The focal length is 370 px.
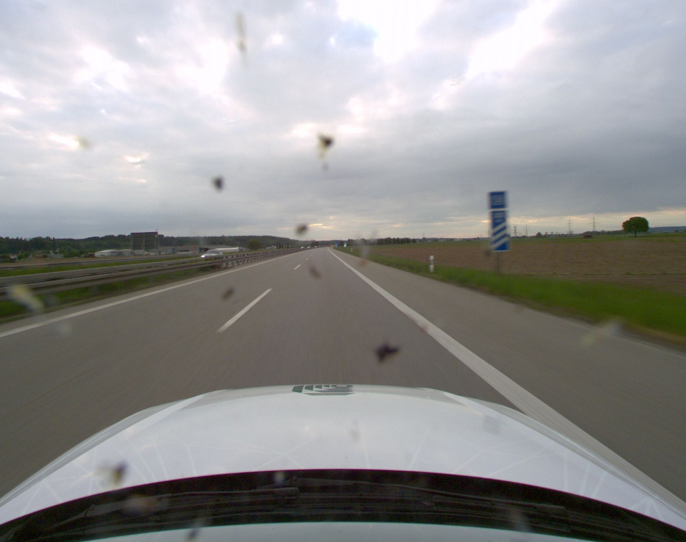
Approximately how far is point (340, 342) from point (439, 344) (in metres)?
1.50

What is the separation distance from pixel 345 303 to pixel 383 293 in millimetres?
2195

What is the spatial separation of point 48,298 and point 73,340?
509cm

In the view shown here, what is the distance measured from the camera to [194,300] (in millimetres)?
10417

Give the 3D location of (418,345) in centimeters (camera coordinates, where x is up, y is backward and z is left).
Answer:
(-109, -579, -111)

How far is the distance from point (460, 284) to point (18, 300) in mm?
13761

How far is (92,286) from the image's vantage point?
480 inches

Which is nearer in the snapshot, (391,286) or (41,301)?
(41,301)

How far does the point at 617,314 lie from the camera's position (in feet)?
24.4

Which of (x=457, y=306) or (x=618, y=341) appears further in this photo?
(x=457, y=306)

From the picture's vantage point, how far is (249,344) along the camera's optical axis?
18.9ft

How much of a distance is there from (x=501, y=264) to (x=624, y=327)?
155 ft

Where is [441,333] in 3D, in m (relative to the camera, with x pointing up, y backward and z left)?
(-1.04, -6.55, -1.64)

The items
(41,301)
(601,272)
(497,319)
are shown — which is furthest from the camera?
(601,272)

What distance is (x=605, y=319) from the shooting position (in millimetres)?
7470

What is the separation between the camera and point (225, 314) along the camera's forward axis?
8.30m

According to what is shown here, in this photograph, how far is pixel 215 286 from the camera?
14.3m

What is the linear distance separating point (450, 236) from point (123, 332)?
37.8ft

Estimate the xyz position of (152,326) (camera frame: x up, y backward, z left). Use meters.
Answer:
(-1.06, -7.10, 3.75)

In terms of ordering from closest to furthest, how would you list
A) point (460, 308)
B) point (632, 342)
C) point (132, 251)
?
point (632, 342) < point (460, 308) < point (132, 251)

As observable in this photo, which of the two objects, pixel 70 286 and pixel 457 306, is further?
pixel 70 286

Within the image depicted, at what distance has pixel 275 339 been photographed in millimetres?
6009

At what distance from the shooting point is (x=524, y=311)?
8.70 m
